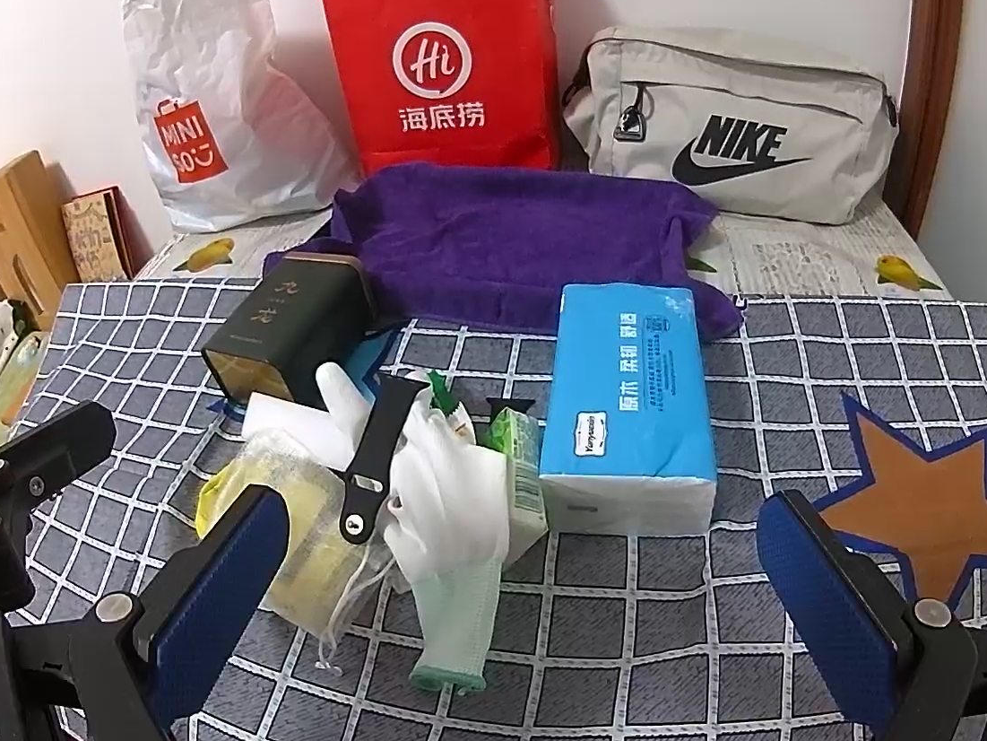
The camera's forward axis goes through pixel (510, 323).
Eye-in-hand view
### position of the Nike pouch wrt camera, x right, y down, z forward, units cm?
(24.6, -20.3, 48.8)

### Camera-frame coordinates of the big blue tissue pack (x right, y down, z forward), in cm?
(5.1, 6.0, 25.9)

